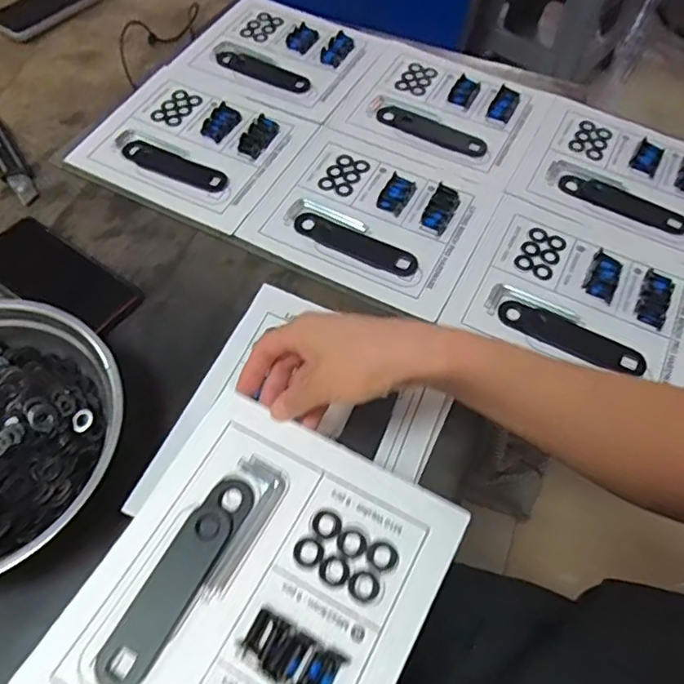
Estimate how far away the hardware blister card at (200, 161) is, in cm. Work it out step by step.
Endpoints: (64, 161), (316, 124)
Actual span: about 28.8 cm
Span in the image = sqrt((316 - 64)^2 + (161 - 124)^2) = 255 px
Focal length: about 570 px
Distance = focal length * actual span / span in the image = 570 * 28.8 / 255 = 64.4 cm
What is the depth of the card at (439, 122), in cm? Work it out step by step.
Endpoints: (356, 85), (527, 147)
Actual span: about 22.0 cm
Span in the image = sqrt((527 - 356)^2 + (147 - 85)^2) = 182 px
Distance = focal length * actual span / span in the image = 570 * 22.0 / 182 = 68.9 cm
